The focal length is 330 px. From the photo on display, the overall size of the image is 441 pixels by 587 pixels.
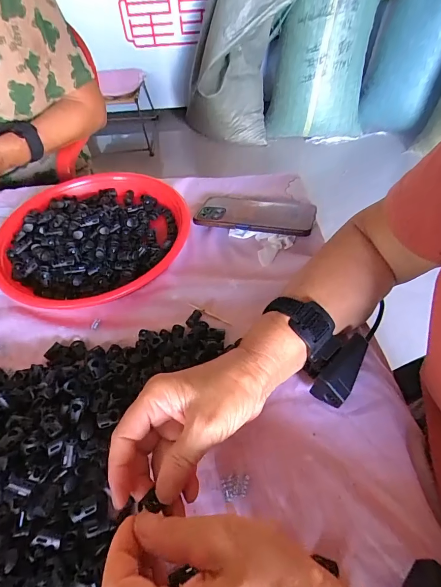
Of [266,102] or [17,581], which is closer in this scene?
[17,581]

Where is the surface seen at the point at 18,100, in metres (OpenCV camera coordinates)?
(-0.361, -0.346, 0.593)

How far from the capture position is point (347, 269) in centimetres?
32.2

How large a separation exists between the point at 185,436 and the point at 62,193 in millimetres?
439

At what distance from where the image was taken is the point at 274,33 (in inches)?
52.92

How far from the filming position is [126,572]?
17.7cm

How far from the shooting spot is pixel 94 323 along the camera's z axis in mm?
367

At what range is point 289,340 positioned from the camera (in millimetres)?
285

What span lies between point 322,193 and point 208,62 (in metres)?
0.739

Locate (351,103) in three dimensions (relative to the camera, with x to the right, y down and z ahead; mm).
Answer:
(571, -828, 1444)

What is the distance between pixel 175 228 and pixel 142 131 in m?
1.552

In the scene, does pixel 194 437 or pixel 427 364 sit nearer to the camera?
pixel 194 437

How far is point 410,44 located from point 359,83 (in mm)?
238

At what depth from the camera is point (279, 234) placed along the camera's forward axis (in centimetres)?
43.4

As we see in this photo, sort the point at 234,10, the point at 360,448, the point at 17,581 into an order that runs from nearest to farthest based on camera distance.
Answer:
1. the point at 17,581
2. the point at 360,448
3. the point at 234,10

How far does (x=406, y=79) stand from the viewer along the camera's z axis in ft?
4.632

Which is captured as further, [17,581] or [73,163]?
[73,163]

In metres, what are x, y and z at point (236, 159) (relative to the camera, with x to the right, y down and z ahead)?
(0.081, -0.657, 1.625)

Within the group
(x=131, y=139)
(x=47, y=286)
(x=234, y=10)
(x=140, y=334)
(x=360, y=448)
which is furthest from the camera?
(x=131, y=139)

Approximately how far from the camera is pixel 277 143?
1.581m

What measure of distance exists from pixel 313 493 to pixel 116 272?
1.040ft

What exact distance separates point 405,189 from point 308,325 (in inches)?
6.32

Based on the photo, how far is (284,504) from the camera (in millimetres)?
265
